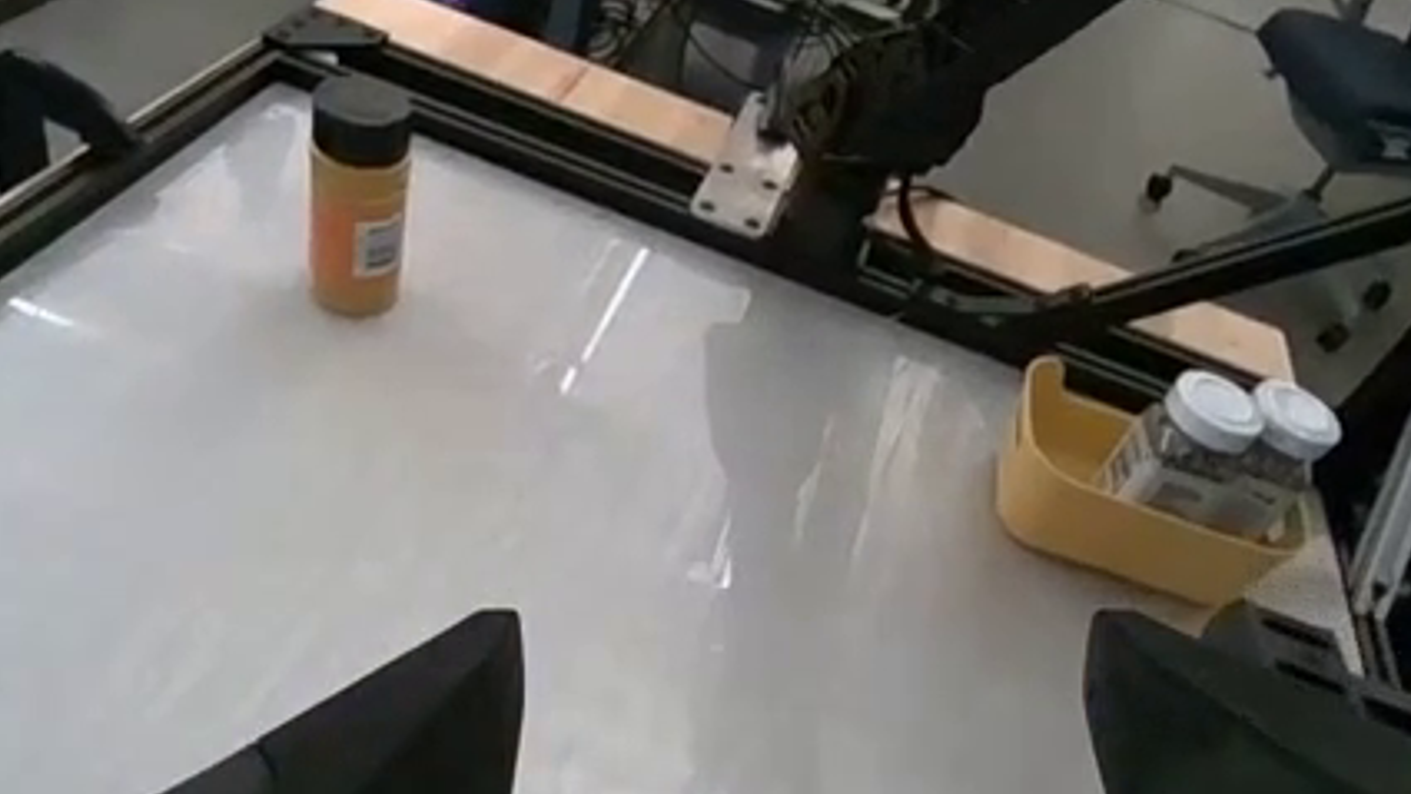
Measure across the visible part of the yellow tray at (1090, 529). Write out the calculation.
True size ≈ 14.7 cm
Edge pixels: (1013, 432), (1243, 589)
Size in the image = √((1243 - 1013)² + (589 - 432)²) = 278 px
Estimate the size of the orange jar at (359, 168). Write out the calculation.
True size ≈ 11.6 cm
Edge pixels: (355, 314), (363, 78)
Size in the image = √((363 - 355)² + (314 - 78)²) = 236 px
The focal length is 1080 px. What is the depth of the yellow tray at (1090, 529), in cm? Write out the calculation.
Depth = focal length · true size / size in the image = 1080 · 14.7 / 278 = 57.1 cm
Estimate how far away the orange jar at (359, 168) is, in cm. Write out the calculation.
Depth = focal length · true size / size in the image = 1080 · 11.6 / 236 = 53.1 cm
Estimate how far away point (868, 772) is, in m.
0.45
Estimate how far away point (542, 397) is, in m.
0.56
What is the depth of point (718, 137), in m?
0.79
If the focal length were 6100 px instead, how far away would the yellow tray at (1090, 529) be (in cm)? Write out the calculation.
Depth = focal length · true size / size in the image = 6100 · 14.7 / 278 = 322.6 cm
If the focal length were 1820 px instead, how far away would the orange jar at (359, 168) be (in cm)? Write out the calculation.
Depth = focal length · true size / size in the image = 1820 · 11.6 / 236 = 89.5 cm
